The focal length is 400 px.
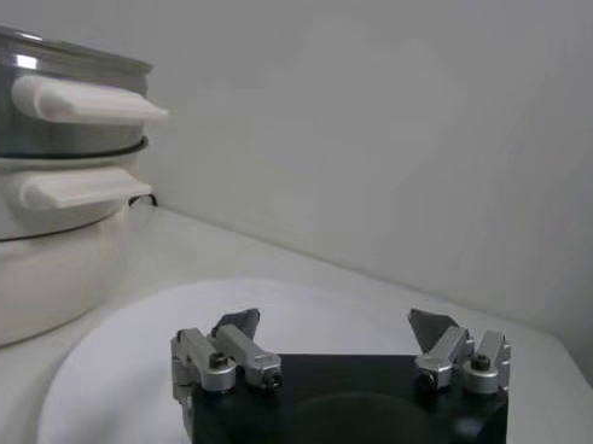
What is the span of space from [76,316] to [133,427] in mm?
132

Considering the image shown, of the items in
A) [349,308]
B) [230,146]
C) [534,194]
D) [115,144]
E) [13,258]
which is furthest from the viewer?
[230,146]

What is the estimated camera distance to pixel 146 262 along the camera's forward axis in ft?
1.576

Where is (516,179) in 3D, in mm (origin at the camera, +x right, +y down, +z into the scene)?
(280, -55, 487)

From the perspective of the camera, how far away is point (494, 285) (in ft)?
1.729

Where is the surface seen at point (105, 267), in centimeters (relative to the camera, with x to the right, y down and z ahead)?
(-16.7, 4.0, 35.5)

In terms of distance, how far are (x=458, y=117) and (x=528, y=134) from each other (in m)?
0.086

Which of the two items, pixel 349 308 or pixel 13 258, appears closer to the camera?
pixel 13 258

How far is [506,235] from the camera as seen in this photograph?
0.507 m

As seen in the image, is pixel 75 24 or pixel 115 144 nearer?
pixel 115 144

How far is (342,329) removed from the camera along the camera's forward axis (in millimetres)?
408

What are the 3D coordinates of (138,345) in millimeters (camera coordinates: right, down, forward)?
(-121, 95, 310)

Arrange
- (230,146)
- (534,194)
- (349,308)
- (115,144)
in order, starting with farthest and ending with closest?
(230,146) > (534,194) > (349,308) > (115,144)

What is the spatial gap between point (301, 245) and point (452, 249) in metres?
0.218

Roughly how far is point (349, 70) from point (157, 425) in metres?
0.455

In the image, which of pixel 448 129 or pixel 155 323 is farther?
pixel 448 129

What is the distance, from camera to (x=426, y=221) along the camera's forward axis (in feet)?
1.756

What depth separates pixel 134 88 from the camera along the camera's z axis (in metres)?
0.321

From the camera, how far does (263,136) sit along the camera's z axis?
582 millimetres

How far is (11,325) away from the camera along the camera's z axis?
28.9 cm

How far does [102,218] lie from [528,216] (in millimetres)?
486

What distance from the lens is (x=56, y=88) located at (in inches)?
9.42

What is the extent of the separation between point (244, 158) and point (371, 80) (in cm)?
21.5
